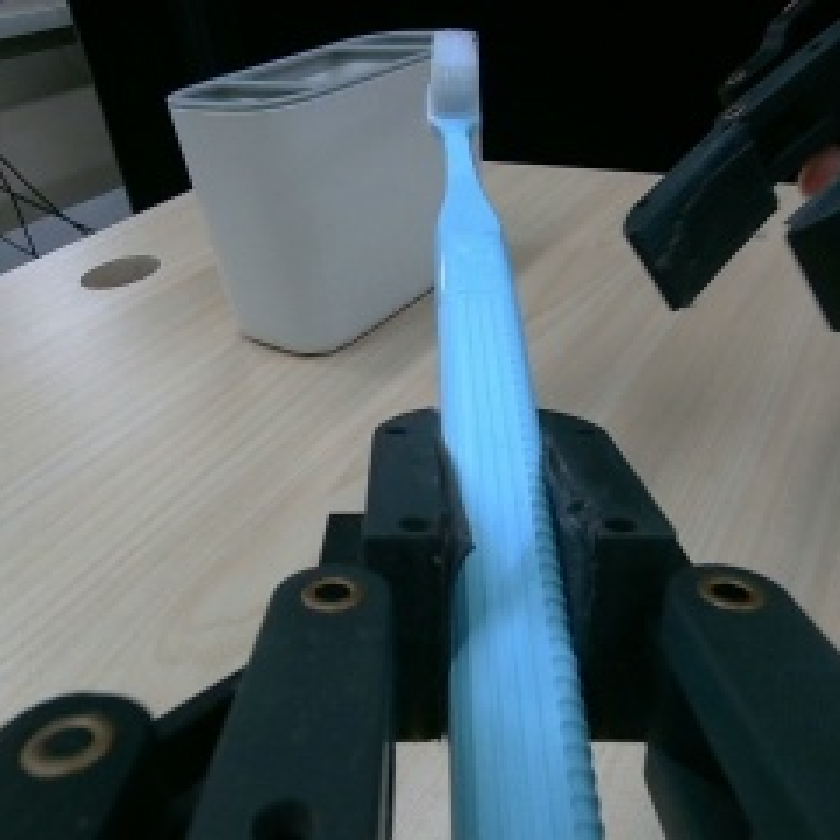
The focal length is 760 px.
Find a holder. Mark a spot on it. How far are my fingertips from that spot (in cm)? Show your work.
Where the fingertips would meet: pixel (488, 470), depth ≈ 11.4 cm
Holder: pixel (320, 194), depth ≈ 30.7 cm
Ahead = object depth − fingertip depth = 30.7 − 11.4 = 19.3 cm
Right of the fingertips ≈ -5.2 cm
Down from the fingertips ≈ -9.9 cm
Total distance = √(ahead² + right² + down²) = √(19.3² + (-5.2)² + (-9.9)²) = 22.3 cm
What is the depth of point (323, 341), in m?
0.34
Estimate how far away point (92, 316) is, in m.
0.41
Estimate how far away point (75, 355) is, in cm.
37.7
